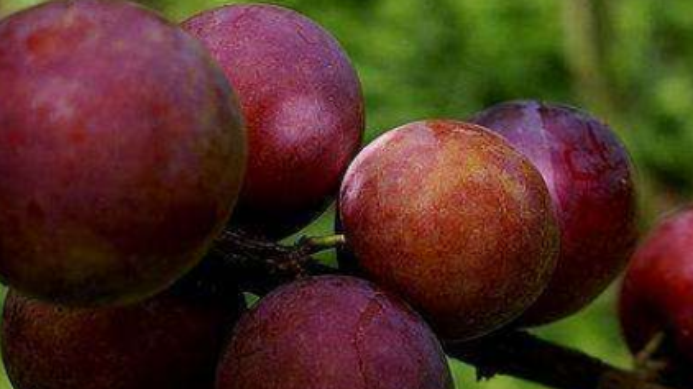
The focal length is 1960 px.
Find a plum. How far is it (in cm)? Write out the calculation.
Position in the image: (122, 368)
Edge pixels: (2, 361), (214, 371)
Span in pixels = √((214 - 2)² + (371 - 361)²) = 212 px
Actual span ≈ 4.1 cm
Depth = focal length × actual span / span in pixels = 1960 × 4.1 / 212 = 37.9 cm
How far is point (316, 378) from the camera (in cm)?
35.9
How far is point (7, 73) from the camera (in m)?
0.322
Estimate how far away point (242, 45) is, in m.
0.398
